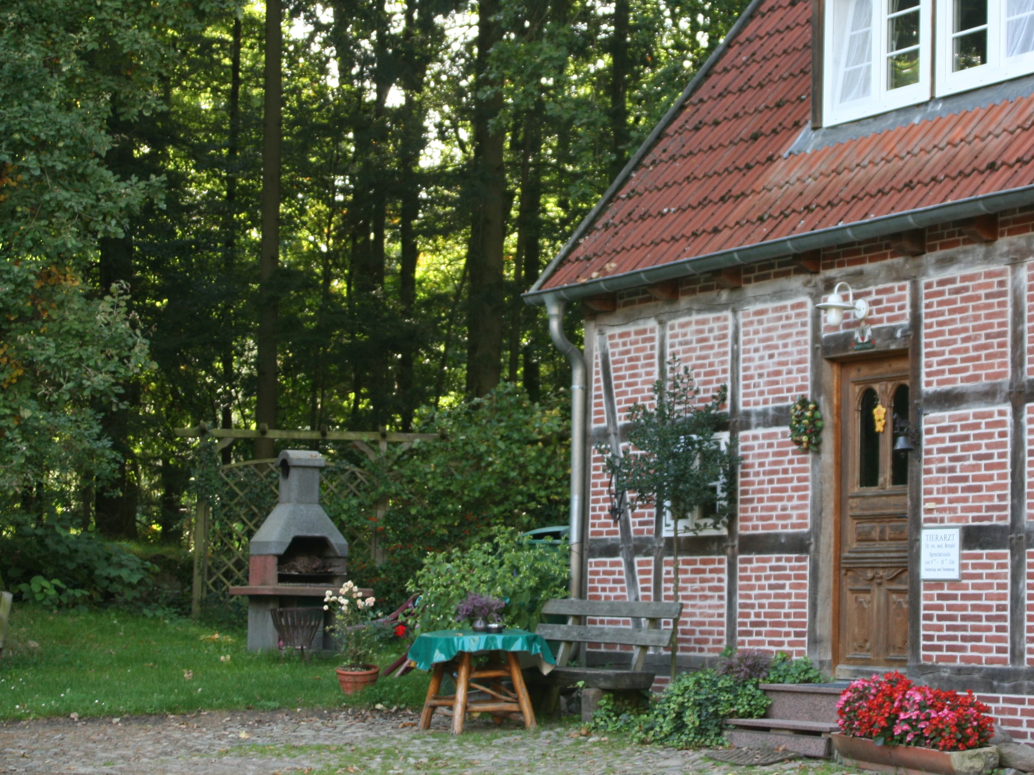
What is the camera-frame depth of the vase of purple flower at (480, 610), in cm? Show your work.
Edges: (455, 608), (505, 608)
Real span parallel to the image plane ≈ 38.8 cm
Apparent span = 505 − 455 = 50 px
Focal length ≈ 1450 px
Depth = focal length × real span ÷ apparent span = 1450 × 38.8 ÷ 50 = 1125.2 cm
